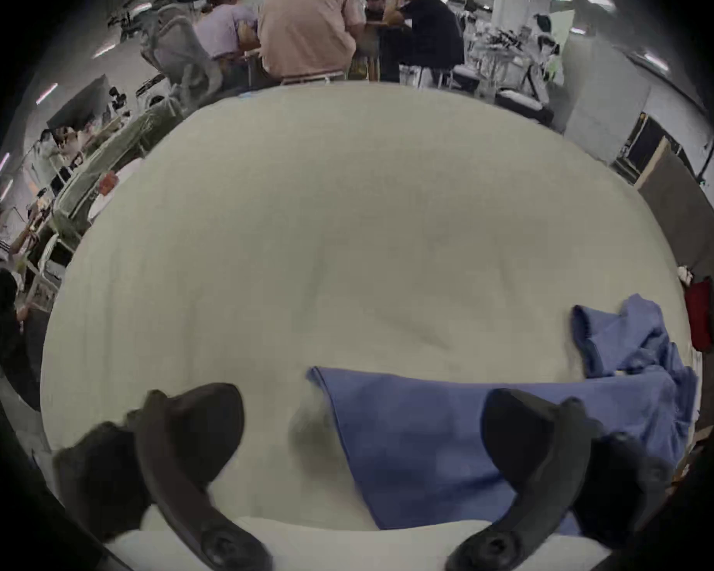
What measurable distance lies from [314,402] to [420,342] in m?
0.078

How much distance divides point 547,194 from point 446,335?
28.7 cm

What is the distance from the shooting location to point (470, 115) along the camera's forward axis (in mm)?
350

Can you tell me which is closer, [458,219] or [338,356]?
[338,356]

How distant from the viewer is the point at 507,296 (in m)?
0.153

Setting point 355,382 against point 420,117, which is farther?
point 420,117

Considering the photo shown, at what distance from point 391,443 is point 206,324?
0.159 metres

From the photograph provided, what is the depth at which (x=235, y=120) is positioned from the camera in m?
0.362

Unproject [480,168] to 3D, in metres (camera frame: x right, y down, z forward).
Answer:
(0.166, -0.157, 0.238)

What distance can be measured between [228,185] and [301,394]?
0.255 m

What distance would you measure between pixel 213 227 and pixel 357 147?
8.00 inches

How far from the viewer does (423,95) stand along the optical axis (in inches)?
16.07

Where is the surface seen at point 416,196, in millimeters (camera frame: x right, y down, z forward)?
(60, -90, 206)

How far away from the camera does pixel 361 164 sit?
23.4cm

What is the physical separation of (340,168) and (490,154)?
0.240 meters

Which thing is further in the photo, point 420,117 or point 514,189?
point 420,117

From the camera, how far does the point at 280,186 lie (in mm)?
220

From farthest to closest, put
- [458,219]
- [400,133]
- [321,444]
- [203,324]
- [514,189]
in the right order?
[400,133], [514,189], [458,219], [203,324], [321,444]

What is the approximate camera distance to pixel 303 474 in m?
0.101

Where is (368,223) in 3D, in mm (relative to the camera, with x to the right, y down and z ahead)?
(10, -55, 189)

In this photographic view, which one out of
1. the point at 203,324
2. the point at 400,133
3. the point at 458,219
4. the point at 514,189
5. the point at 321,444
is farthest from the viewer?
the point at 400,133

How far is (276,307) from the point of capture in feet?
0.505

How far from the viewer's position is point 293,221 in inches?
7.60
